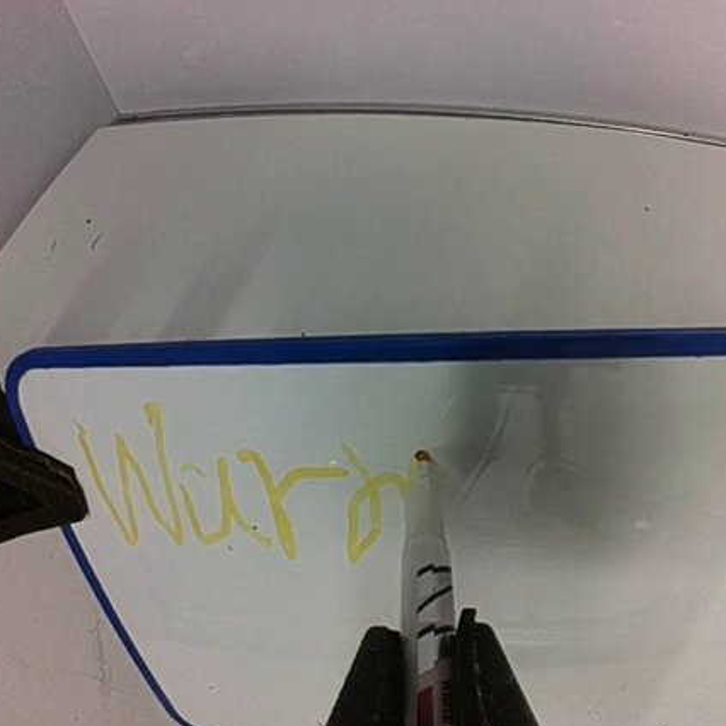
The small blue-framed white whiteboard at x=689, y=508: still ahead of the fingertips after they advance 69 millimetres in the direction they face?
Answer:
nope
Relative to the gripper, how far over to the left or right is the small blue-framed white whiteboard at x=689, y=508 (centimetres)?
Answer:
My estimate is 6.8 centimetres to the right.
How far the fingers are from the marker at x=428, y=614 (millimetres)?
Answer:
roughly 7 millimetres
